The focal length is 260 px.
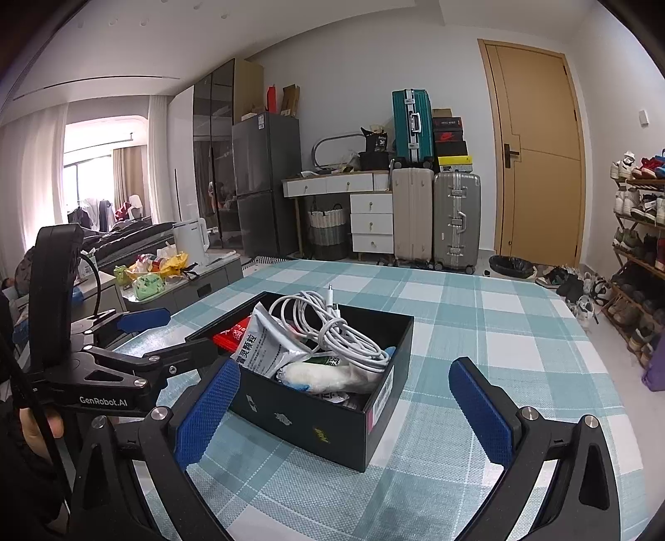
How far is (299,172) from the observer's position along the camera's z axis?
256.6 cm

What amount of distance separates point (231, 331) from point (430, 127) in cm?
208.2

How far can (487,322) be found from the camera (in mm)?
360

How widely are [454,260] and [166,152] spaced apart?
168.33 inches

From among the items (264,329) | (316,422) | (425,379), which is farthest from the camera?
(425,379)

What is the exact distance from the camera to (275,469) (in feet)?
0.547

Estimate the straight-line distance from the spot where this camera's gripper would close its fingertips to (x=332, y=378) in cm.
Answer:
6.9

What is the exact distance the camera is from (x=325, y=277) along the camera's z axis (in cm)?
59.2

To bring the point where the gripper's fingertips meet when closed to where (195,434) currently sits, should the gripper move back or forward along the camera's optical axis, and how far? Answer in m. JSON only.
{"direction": "back", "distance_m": 0.066}

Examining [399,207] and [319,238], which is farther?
[319,238]

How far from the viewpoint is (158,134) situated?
2623mm

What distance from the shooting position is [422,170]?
1.744 meters

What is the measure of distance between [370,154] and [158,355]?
2201mm

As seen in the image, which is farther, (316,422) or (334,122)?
(334,122)

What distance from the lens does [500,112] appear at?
1502mm

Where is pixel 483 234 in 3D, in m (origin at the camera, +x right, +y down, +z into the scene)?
(1.346, -0.524, 2.181)

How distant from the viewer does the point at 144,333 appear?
1.201ft

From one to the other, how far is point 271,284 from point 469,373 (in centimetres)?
53.2

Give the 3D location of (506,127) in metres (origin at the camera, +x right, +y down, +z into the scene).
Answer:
(1.390, -1.380, 1.541)

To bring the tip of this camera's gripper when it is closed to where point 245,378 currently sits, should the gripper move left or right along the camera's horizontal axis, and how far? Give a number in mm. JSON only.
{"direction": "left", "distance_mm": 78}

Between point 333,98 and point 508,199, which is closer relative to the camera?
point 508,199

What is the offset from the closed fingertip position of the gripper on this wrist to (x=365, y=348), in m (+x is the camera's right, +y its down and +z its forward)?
(0.016, 0.011, 0.070)

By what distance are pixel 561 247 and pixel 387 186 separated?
1.788m

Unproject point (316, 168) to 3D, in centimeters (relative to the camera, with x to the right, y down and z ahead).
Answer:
(-29.4, -126.9, 250.1)

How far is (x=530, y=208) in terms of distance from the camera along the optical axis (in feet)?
5.836

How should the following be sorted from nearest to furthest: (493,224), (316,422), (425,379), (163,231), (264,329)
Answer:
1. (316,422)
2. (264,329)
3. (425,379)
4. (163,231)
5. (493,224)

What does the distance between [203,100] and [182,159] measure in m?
0.956
